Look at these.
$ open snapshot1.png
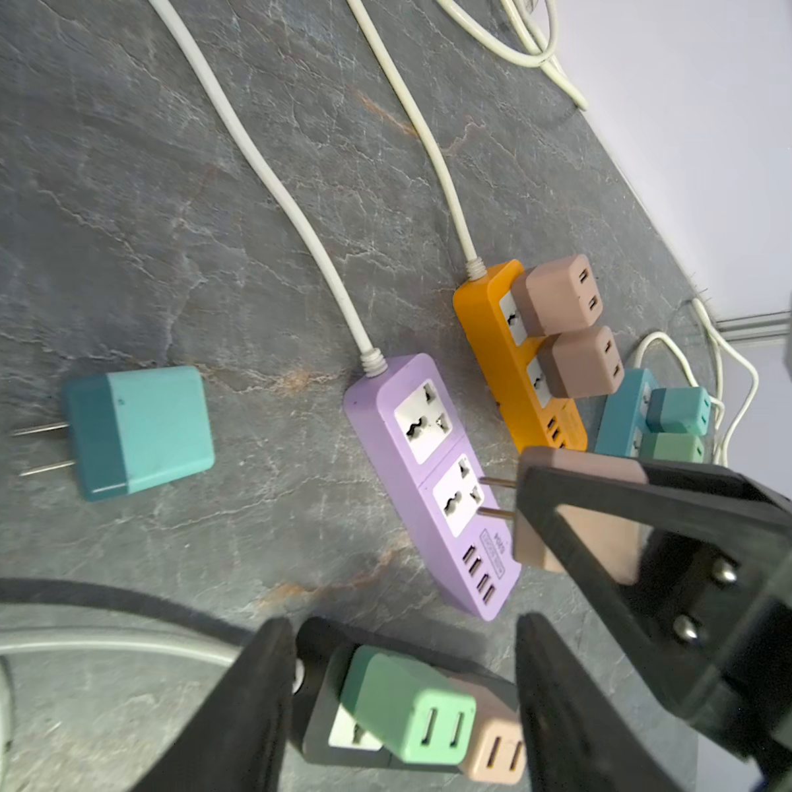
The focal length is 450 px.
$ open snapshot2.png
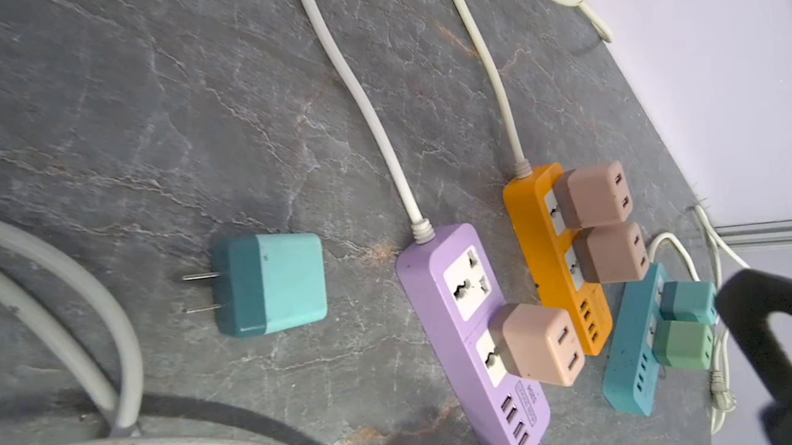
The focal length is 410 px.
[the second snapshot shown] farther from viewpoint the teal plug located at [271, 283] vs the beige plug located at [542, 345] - the beige plug
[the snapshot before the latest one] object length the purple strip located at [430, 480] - 16.2 centimeters
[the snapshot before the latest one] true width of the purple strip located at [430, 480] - 5.7 centimeters
